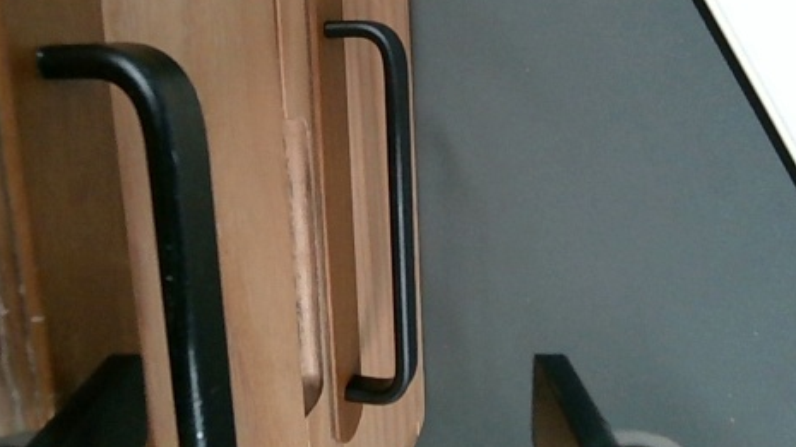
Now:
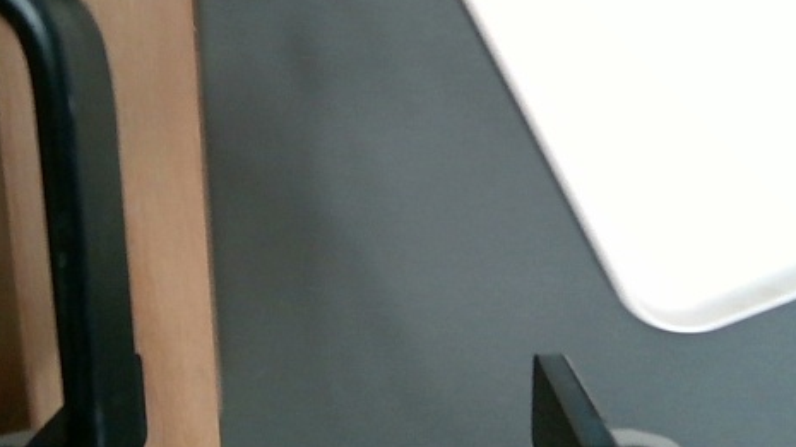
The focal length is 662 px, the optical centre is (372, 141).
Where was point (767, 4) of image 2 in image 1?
out of view
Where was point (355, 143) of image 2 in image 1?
[578, 155]
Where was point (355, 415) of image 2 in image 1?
hidden
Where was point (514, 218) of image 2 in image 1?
[753, 233]
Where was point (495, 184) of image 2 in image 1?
[733, 197]
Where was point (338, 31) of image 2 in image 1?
[562, 42]
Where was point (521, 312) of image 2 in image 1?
[758, 331]
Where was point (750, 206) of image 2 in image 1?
out of view
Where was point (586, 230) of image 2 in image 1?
out of view
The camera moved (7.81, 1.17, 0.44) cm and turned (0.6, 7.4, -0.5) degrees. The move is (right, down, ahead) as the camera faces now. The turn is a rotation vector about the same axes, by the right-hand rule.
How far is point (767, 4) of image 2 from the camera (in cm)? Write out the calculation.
In image 1: out of view, so can't triangulate
Depth by eye ≈ 32.6 cm
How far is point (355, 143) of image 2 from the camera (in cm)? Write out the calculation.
In image 1: (578, 155)
Lens distortion: small
Corrected for the turn = (578, 155) rotated by (-0.6, -7.4, 0.5) degrees = (487, 163)
Parallax in x = 487 − 355 = 132 px
Pixels from centre = 487 − 372 = 115 px
Depth = (focal length × move right − pixels from centre × move ahead) ÷ parallax = (662 × 7.81 − 115 × 0.44) ÷ 132 = (5170.22 − 50.6) ÷ 132 = 5119.62 ÷ 132 = 38.8 cm
